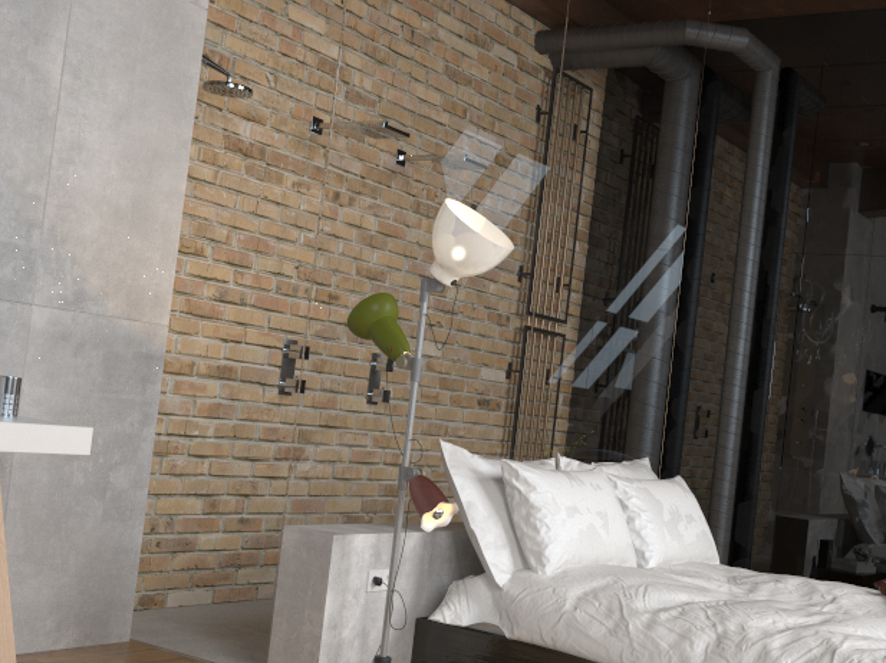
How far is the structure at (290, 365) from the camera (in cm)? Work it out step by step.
Edges: (295, 339), (288, 396)
True size ≈ 25.1 cm
Size in the image = √((295 − 288)² + (396 − 339)²) = 57 px
Focal length ≈ 1270 px
Distance = focal length × true size / size in the image = 1270 × 25.1 / 57 = 559.2 cm
